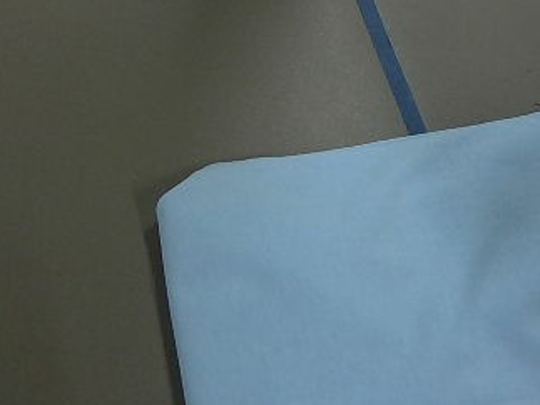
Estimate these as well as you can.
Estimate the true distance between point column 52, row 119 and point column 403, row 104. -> Estimated: 6.9 inches.
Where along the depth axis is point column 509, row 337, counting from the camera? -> I'd say 14.1 inches.
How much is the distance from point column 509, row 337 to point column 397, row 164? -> Best guess: 3.8 inches.
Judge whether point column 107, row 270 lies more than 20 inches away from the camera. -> nope
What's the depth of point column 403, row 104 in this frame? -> 15.8 inches, roughly.
